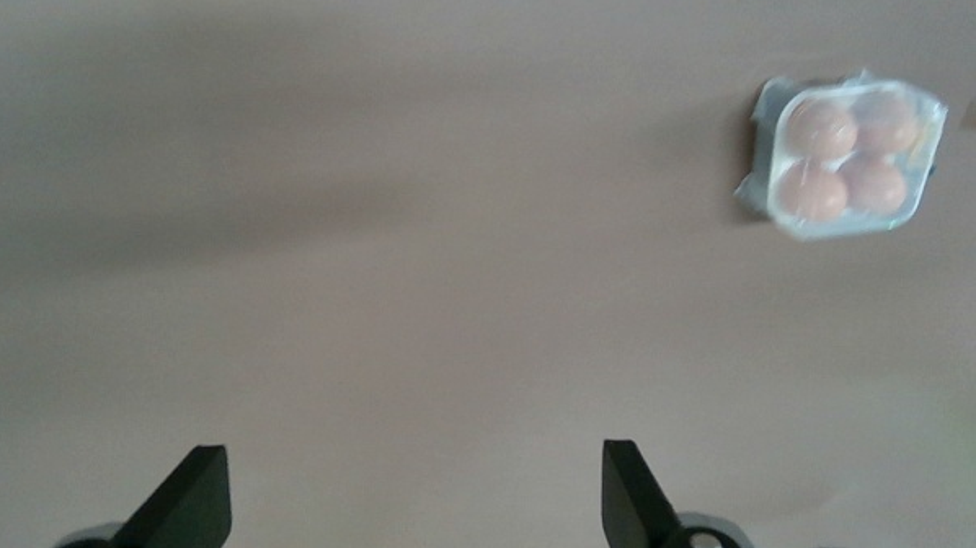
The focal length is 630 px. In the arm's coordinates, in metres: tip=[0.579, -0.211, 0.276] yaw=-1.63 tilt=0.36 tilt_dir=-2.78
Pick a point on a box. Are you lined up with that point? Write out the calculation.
Box: at (849, 159)
Spot straight below the gripper: (375, 141)
Offset right in the picture ≈ 0.331 m
Offset up in the picture ≈ -0.025 m
Picture right, in the arm's axes = (cos(yaw), sin(yaw)) = (cos(-1.63), sin(-1.63)) = (-0.059, -0.998)
Picture up, in the arm's axes = (-sin(yaw), cos(yaw)) = (0.998, -0.059)
Move = offset right × picture right + offset up × picture up = 0.331 × (-0.059, -0.998) + (-0.025) × (0.998, -0.059) = (-0.044, -0.329) m
Target = tip + move = (0.579, -0.211) + (-0.044, -0.329) = (0.535, -0.540) m
Length of the move = √((-0.044)² + (-0.329)²) = 0.332 m
Lined up (within 0.02 m)? 0.332 ≥ 0.02, so no
